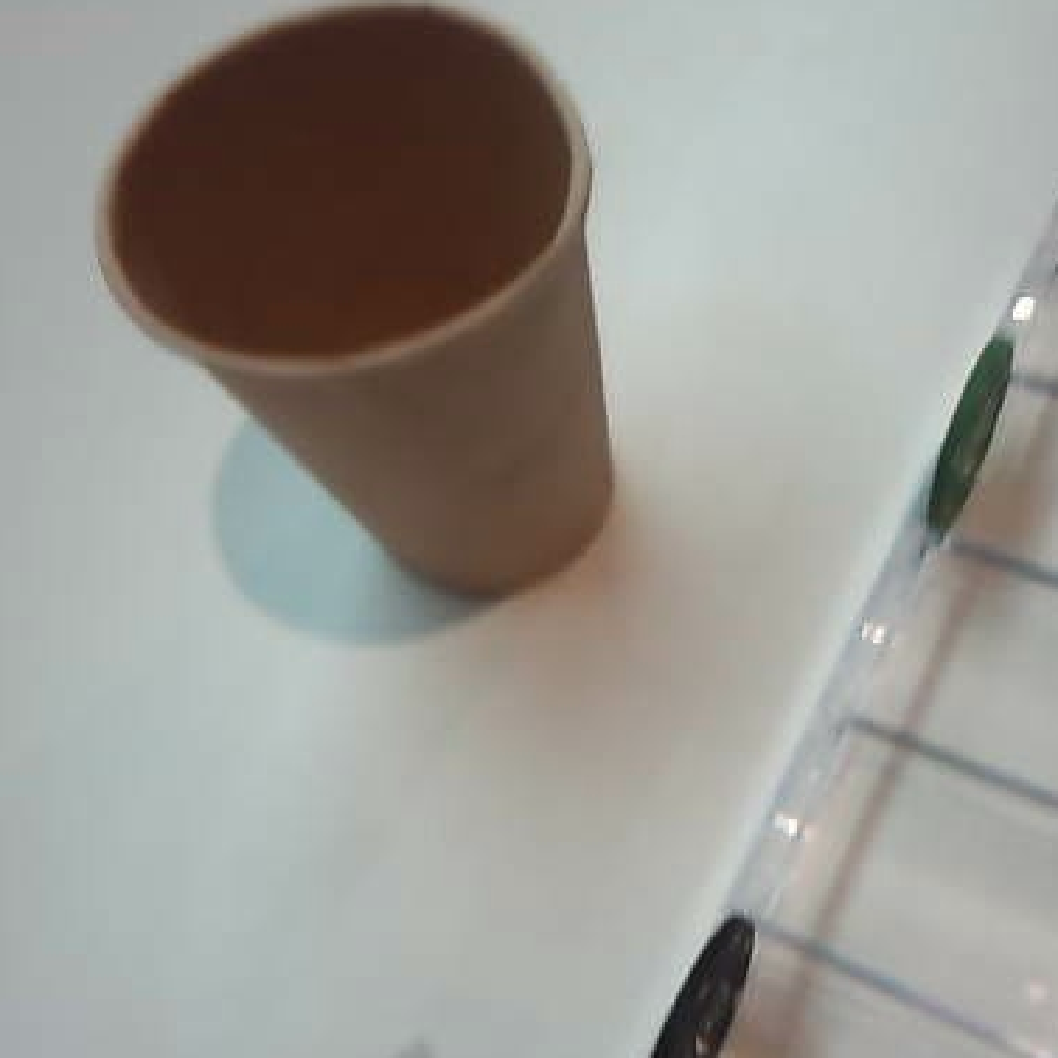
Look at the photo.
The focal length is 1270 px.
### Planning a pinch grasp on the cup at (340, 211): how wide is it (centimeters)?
Just about 9.2 cm.

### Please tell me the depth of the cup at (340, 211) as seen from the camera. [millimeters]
Looks like 223 mm.

